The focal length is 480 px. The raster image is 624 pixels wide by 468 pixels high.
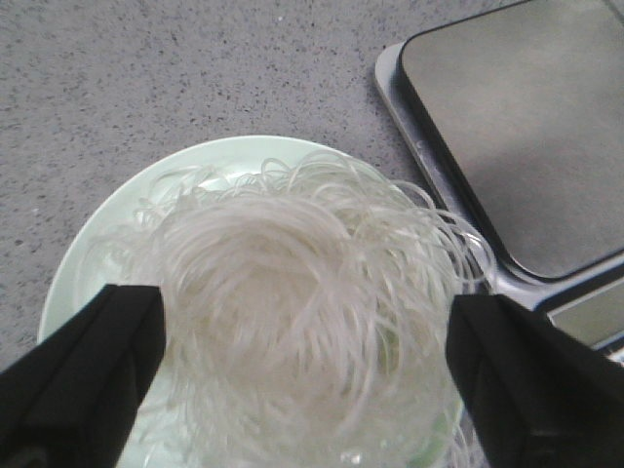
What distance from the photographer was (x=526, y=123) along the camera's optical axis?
239 millimetres

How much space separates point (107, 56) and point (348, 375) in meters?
0.23

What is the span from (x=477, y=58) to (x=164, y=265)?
0.19 m

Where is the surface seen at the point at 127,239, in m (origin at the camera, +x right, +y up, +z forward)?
(-0.086, -0.013, 0.223)

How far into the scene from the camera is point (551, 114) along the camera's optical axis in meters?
0.24

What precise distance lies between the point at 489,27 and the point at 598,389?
0.771 ft

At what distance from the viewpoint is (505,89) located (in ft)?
0.81

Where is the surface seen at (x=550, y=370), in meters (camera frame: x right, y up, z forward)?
(0.039, -0.026, 0.080)

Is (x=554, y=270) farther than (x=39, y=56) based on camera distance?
No

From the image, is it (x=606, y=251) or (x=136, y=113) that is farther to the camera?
(x=136, y=113)

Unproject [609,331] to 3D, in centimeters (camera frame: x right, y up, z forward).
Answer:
(13.4, -5.4, 21.8)

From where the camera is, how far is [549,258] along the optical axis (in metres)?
0.21

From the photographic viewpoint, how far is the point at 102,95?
0.27m

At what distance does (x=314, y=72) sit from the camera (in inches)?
11.23

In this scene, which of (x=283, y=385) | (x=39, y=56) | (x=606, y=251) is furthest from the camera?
(x=39, y=56)

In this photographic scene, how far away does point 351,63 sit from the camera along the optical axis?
28.9cm

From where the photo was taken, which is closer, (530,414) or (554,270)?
(530,414)

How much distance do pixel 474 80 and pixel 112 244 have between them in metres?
0.19

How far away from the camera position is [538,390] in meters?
0.08

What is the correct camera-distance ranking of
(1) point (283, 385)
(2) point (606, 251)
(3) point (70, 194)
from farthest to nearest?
(3) point (70, 194) > (2) point (606, 251) > (1) point (283, 385)

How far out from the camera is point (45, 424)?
66mm

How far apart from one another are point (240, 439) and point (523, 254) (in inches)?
5.52

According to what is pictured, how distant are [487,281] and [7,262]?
0.745 ft
